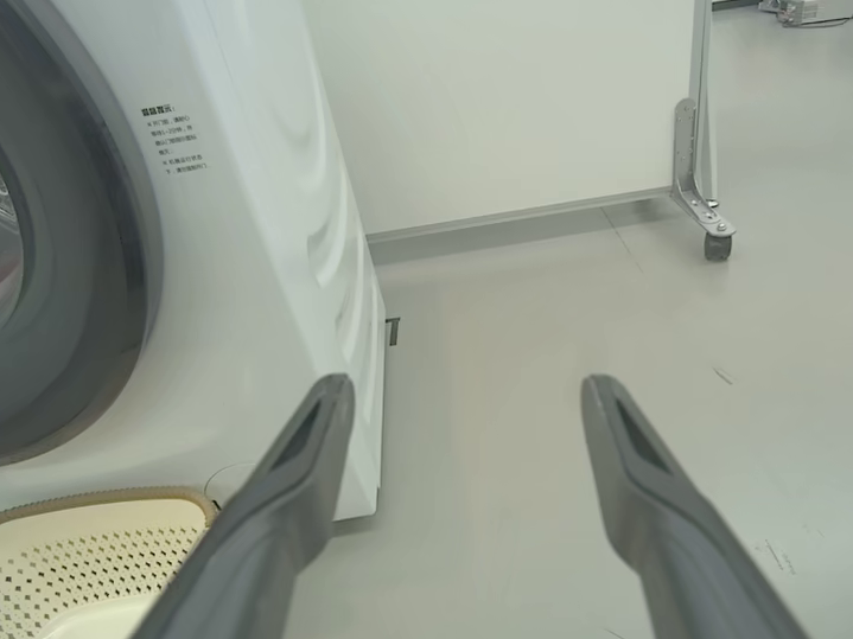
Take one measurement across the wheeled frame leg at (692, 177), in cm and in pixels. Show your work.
Real size ≈ 25.4 cm
Edges: (675, 119), (717, 260)
Apparent size = sqrt((717 - 675)^2 + (260 - 119)^2) = 147 px
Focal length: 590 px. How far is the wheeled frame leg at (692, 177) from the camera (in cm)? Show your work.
Distance = focal length * real size / apparent size = 590 * 25.4 / 147 = 101.9 cm
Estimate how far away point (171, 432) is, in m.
0.53
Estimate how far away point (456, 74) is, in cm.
92.1
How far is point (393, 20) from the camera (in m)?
0.87
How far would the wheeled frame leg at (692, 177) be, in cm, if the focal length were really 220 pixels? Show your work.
Distance = focal length * real size / apparent size = 220 * 25.4 / 147 = 38.0 cm
